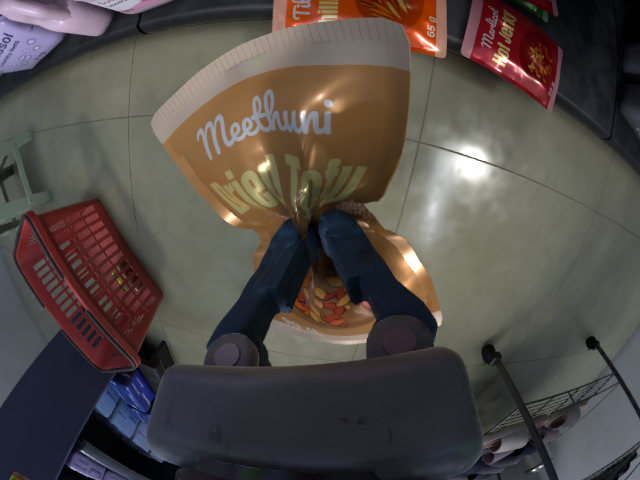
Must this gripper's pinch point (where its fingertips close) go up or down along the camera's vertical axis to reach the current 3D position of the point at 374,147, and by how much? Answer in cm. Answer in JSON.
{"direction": "up", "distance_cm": 2.9}

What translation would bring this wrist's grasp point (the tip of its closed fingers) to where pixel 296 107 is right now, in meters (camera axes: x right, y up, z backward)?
(-0.008, 0.042, 0.042)

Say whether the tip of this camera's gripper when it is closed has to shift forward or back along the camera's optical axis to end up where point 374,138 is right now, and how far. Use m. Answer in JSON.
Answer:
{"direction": "back", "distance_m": 0.039}

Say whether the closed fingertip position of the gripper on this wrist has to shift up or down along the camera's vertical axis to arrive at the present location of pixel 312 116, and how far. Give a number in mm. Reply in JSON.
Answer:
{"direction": "up", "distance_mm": 39}

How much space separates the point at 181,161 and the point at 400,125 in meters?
0.112

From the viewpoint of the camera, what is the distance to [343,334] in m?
0.160

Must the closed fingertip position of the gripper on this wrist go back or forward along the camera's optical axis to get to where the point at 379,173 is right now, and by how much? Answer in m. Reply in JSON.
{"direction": "back", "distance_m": 0.030}

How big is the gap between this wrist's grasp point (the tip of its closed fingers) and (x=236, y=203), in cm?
4.5

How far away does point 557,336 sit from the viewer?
630mm

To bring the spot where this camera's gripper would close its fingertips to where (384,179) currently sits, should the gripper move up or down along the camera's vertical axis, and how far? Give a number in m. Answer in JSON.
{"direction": "up", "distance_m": 0.018}

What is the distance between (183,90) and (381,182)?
10.1 cm

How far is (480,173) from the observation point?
42.4cm

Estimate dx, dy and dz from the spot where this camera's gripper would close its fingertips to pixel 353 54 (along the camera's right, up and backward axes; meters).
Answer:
(0.011, 0.054, 0.058)

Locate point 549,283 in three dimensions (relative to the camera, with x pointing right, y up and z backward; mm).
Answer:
(660, -125, -526)

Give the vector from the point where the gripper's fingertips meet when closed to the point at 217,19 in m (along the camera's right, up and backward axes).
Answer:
(-0.154, 0.328, -0.142)

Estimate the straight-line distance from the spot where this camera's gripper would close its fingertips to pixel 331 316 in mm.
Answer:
50

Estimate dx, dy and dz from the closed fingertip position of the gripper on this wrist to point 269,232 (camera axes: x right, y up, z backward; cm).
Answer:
(-3.0, 0.0, -3.0)

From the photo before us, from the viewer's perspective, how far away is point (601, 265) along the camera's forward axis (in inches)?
19.13

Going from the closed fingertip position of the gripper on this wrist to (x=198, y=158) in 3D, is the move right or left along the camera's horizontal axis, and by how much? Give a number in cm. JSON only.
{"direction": "left", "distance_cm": 6.0}

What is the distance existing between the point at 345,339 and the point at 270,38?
17.6cm
